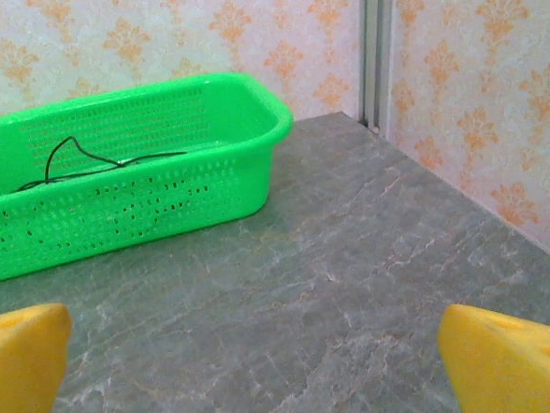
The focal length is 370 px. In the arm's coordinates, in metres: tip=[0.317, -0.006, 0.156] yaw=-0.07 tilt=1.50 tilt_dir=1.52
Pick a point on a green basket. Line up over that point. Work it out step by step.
Green basket: at (224, 120)
Going straight down, the gripper lands: below the image
Offset right in the image ≈ -0.059 m
Offset up in the image ≈ 0.434 m
Image right, in the arm's axes = (cos(yaw), sin(yaw)) = (cos(-0.07), sin(-0.07)) = (0.998, -0.070)
Image up, in the arm's axes = (-sin(yaw), cos(yaw)) = (0.070, 0.998)
Move = offset right · image right + offset up · image up = -0.059 · (0.998, -0.070) + 0.434 · (0.070, 0.998) = (-0.029, 0.437) m
New position = tip + move = (0.317, -0.006) + (-0.029, 0.437) = (0.288, 0.431) m
Length of the move = √((-0.029)² + 0.437²) = 0.438 m
Lined up to begin with (within 0.02 m)? 0.438 ≥ 0.02, so no
